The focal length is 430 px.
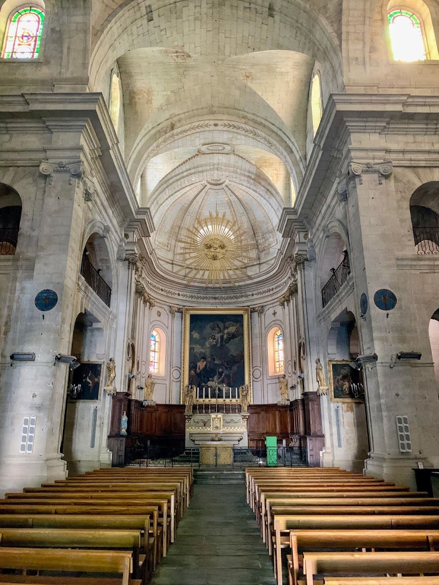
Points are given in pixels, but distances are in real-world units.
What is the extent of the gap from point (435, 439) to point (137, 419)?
13.5 metres

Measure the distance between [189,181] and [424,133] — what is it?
14.3m

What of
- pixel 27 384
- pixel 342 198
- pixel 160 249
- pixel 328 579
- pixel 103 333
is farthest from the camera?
pixel 160 249

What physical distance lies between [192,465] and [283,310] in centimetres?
1093

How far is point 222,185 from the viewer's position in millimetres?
26078

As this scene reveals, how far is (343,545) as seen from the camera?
3705mm

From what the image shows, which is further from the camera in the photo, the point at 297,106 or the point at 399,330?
the point at 297,106

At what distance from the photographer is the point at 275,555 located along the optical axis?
509 cm

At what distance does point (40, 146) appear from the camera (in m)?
12.2

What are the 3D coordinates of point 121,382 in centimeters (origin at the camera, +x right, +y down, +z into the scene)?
(-378, 348, 1659)

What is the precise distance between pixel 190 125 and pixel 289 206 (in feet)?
21.2

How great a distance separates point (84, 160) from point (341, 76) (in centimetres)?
805

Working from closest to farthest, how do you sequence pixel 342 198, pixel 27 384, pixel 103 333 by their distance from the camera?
pixel 27 384, pixel 342 198, pixel 103 333

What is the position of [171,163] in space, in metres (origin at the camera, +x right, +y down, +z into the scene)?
(-2.49, -6.79, 22.61)

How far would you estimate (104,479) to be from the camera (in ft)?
27.9

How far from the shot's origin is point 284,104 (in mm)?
17969

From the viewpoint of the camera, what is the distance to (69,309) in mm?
11273

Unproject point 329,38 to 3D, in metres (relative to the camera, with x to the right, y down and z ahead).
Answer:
(3.41, -7.84, 13.30)

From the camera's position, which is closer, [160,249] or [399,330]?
[399,330]

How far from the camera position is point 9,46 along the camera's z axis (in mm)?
13578

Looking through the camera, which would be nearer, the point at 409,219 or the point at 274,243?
the point at 409,219

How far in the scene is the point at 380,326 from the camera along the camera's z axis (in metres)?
10.5

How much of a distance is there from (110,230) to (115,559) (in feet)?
46.1
